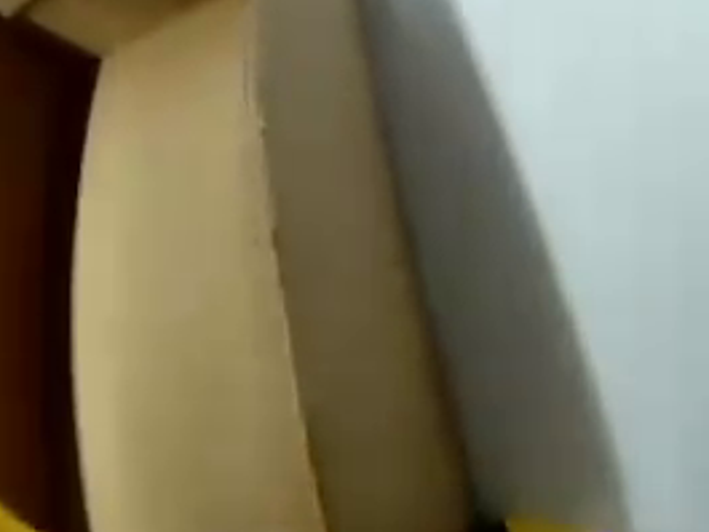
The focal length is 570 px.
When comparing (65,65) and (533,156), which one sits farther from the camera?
(65,65)

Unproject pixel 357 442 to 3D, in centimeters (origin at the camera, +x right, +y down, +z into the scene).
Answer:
(0.0, 2.5, 7.9)

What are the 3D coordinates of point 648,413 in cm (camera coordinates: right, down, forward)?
(6.7, 3.5, 11.5)

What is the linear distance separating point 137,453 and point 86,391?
1.33 inches

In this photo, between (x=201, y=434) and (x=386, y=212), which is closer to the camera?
(x=386, y=212)

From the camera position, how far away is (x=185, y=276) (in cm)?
17.9

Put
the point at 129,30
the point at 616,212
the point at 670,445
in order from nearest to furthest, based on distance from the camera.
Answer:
1. the point at 670,445
2. the point at 616,212
3. the point at 129,30

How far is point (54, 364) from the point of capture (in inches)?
7.59

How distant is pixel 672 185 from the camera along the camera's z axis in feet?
0.423

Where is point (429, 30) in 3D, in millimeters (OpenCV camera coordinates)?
(23, -79, 176)

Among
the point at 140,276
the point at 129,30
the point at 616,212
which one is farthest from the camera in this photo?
the point at 129,30

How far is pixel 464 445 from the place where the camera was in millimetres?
130

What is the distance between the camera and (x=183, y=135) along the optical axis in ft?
0.657

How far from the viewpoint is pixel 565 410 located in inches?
4.85

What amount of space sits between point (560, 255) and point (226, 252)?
101 mm

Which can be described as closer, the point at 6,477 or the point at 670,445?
the point at 670,445

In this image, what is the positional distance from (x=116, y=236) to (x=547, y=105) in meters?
0.156

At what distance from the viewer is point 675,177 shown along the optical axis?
0.129 meters

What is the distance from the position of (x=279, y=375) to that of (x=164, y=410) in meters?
0.043

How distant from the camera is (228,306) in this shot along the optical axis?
0.169 metres

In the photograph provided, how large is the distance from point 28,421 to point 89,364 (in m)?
0.036

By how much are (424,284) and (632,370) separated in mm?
58

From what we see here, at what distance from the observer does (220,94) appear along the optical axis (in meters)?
0.199
